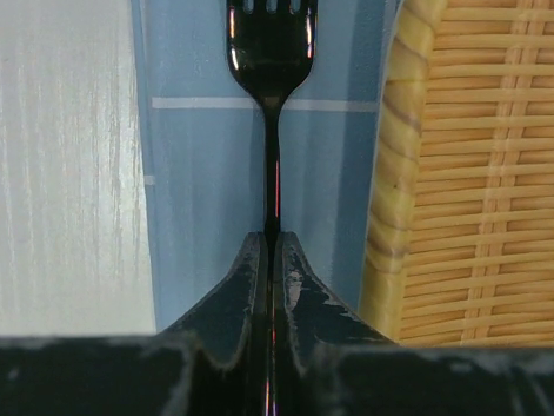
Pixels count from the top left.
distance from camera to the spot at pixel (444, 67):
11.8 cm
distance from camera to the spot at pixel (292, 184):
14.7 cm
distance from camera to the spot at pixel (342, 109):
14.0 cm
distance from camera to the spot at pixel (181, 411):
3.3 cm
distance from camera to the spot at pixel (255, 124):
14.1 cm
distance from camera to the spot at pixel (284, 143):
14.3 cm
